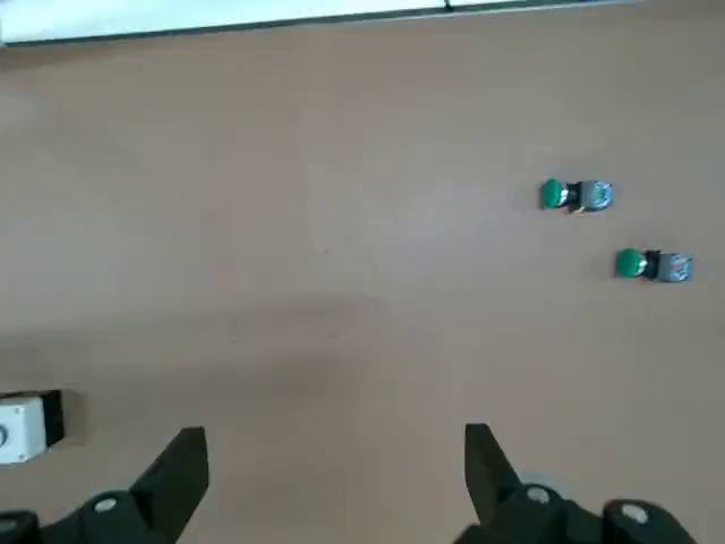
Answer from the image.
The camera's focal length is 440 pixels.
what depth is the spot at (x=343, y=246) at
[metres] Format: JSON

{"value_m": 0.580}

how far apart the spot at (x=169, y=363) and the spot at (x=148, y=336)
[metres] Format: JSON

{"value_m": 0.046}

What's the distance from my viewpoint to the spot at (x=137, y=135)? [metres] Format: JSON

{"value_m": 0.582}

Find the real distance, not the image one, between the spot at (x=355, y=227) and the spot at (x=460, y=290). [metres] Format: JSON

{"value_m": 0.162}

How far apart are the spot at (x=137, y=135) and the spot at (x=450, y=304) in real space, point to point? [metres] Format: JSON

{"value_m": 0.473}

